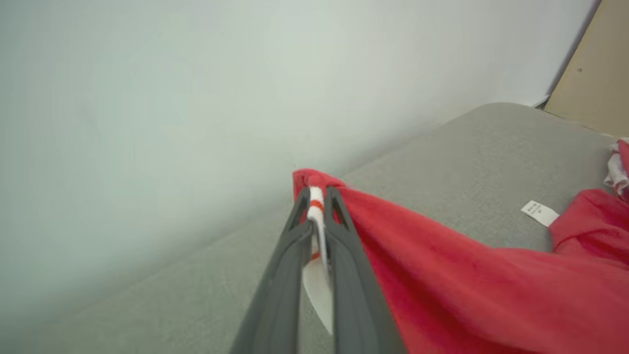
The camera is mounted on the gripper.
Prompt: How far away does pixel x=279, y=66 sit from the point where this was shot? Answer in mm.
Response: It's roughly 319 mm from the lens.

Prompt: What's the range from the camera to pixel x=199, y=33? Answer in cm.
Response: 25.5 cm.

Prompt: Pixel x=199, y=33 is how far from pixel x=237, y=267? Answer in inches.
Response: 10.1 in

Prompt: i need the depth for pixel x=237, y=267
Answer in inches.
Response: 10.1 in from the camera.

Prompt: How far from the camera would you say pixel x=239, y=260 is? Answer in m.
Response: That's 0.263 m.

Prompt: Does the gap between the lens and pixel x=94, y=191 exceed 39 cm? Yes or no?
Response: no

